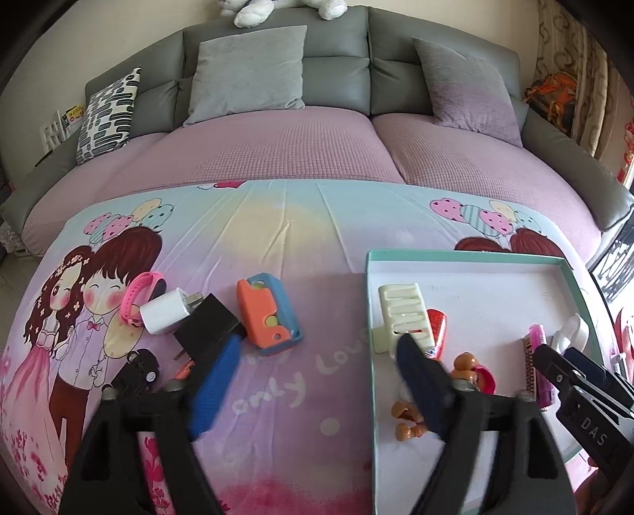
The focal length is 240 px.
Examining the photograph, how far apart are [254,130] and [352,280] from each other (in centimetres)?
47.6

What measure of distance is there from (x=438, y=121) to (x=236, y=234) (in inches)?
27.62

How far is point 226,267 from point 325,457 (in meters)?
0.20

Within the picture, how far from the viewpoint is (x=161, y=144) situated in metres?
0.54

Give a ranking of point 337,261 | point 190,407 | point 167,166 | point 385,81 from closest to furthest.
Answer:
point 190,407
point 337,261
point 167,166
point 385,81

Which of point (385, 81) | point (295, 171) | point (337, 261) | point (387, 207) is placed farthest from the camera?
point (385, 81)

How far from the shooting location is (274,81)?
22.37 inches

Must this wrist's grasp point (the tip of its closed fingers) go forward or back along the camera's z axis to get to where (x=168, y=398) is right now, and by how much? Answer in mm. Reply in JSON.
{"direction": "back", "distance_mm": 66}

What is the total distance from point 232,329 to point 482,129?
0.90m

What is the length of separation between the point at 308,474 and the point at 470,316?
192 millimetres

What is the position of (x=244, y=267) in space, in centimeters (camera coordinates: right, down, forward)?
(-7.2, -0.5, 23.9)

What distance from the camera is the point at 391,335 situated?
0.473 feet

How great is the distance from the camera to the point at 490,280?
215 mm

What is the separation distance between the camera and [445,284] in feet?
0.71

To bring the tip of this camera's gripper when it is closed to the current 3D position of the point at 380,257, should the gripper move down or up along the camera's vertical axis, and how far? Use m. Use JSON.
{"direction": "up", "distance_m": 0.048}

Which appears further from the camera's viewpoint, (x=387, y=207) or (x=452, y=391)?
(x=387, y=207)

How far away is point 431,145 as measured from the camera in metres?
0.46

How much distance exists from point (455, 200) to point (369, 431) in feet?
1.08

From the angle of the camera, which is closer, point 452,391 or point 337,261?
point 452,391

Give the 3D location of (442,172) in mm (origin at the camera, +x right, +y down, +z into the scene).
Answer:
(248, -198, 403)

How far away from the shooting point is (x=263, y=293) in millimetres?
201

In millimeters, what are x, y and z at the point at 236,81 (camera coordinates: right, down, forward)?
(-247, -593, 553)

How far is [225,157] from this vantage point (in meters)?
0.42

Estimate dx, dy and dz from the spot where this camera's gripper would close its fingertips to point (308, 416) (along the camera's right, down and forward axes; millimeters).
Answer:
(-5, 70, 26)

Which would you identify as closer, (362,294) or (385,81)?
(362,294)

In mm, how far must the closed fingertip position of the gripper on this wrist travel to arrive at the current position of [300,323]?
75

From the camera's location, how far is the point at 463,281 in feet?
0.71
